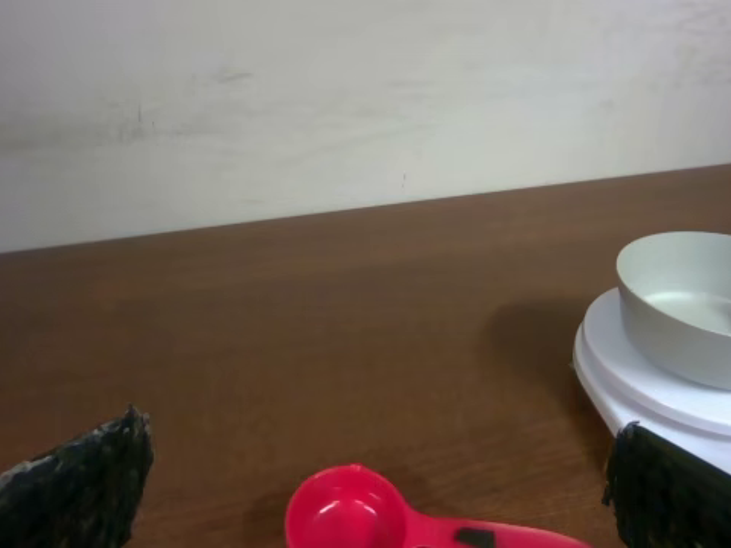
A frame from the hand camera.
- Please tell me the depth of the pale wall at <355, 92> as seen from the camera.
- 0.569m
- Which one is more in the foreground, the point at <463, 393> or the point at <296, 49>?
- the point at <463, 393>
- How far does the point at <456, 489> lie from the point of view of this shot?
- 0.277m
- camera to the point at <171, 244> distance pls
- 0.587m
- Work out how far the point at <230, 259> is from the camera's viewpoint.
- 0.541m
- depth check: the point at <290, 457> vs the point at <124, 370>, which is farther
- the point at <124, 370>
